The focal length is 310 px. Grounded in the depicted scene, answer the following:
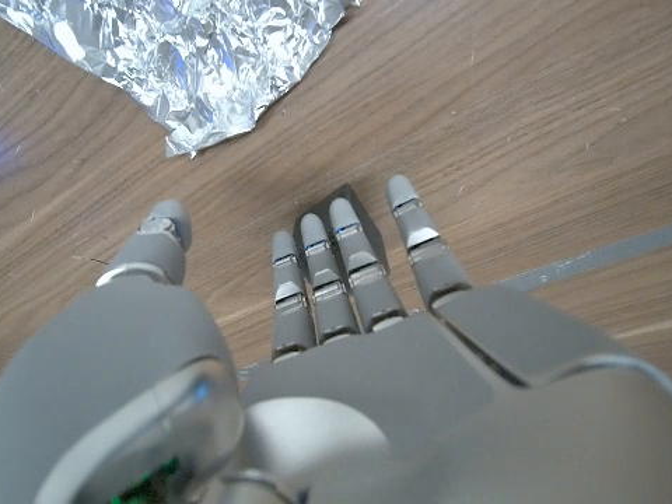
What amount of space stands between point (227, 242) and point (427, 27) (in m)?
0.21

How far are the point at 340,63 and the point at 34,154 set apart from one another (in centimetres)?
25.6

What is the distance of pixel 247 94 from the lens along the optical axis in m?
0.21

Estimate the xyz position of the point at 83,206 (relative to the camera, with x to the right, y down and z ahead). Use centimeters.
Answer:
(-22.8, -3.8, 25.4)

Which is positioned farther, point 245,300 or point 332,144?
point 245,300

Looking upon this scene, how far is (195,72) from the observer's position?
0.20 metres

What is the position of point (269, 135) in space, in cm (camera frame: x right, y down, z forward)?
(-5.2, -8.1, 23.3)

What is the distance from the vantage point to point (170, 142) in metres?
0.22

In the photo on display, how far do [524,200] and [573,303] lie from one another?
0.12m

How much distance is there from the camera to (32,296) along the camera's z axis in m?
0.30

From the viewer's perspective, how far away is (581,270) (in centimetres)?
29.8

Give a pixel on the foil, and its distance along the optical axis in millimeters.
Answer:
[185, 56], 196 millimeters

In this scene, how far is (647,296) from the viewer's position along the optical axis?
311 mm

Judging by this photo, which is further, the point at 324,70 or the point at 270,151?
the point at 270,151

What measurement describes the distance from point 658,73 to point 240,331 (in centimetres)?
37.3

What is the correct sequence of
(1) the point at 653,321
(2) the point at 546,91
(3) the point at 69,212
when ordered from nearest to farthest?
1. (2) the point at 546,91
2. (3) the point at 69,212
3. (1) the point at 653,321

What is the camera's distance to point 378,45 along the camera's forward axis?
209mm

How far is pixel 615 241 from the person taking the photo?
11.19 inches
